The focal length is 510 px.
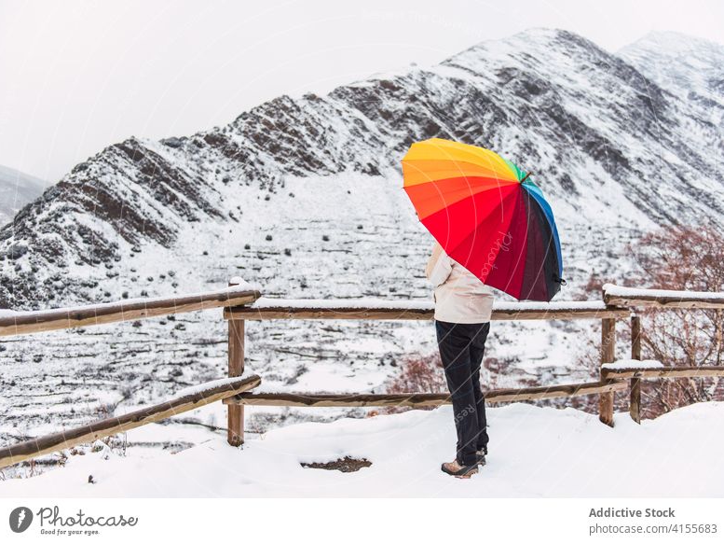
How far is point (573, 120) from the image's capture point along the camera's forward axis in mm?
48724

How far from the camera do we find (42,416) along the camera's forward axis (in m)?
13.6

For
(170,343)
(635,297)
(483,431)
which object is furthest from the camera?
(170,343)

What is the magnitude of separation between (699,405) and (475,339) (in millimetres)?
3574

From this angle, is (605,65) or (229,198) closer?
(229,198)

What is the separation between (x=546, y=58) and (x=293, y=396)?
6047cm

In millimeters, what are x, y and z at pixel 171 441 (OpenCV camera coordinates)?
(-4411, 3936, 11833)

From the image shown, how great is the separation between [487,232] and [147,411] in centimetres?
236

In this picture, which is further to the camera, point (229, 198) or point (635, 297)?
point (229, 198)

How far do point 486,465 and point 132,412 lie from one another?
2377mm

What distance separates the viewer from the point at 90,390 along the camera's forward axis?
16.0m

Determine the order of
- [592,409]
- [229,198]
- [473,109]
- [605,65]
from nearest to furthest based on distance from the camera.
[592,409] < [229,198] < [473,109] < [605,65]

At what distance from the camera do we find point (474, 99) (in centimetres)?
4597

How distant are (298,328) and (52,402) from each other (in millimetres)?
9441

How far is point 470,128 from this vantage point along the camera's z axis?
4319cm

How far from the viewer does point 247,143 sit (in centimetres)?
4265

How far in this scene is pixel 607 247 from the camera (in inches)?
1179

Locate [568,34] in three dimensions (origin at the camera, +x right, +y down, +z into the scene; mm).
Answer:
(23806, -27230, 58526)

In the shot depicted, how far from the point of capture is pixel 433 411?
433 centimetres

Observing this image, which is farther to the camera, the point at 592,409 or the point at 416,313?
the point at 592,409

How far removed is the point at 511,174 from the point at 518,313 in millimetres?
1593

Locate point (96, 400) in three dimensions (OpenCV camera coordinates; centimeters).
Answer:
(-777, 376, 1493)

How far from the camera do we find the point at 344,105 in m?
44.6
